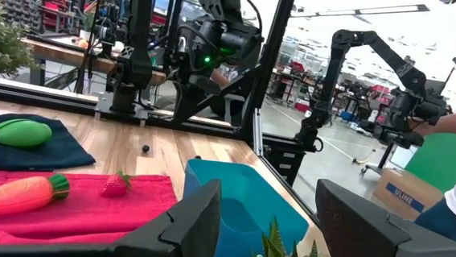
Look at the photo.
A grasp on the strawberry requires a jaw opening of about 0.03 m.
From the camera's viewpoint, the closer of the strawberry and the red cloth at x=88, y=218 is the red cloth.
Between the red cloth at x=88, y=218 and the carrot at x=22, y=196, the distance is 0.07 m.
